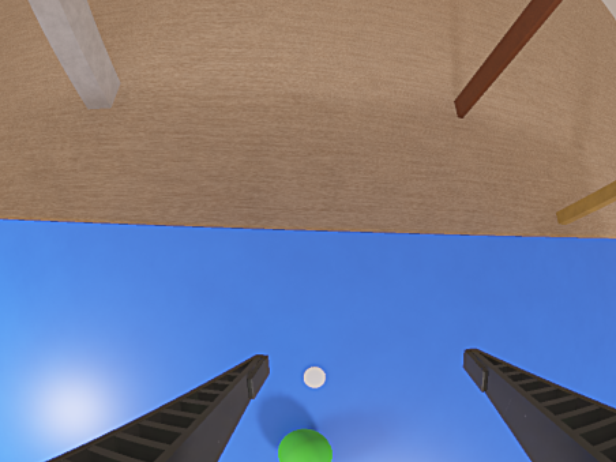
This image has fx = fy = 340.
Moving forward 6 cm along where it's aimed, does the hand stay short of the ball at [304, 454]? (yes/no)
yes

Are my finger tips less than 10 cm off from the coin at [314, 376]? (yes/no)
no

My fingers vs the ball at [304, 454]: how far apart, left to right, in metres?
left by 0.054 m

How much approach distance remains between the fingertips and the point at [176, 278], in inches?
approx. 7.6 in

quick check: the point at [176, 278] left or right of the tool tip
left

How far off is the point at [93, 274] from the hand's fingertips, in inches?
approx. 14.1 in

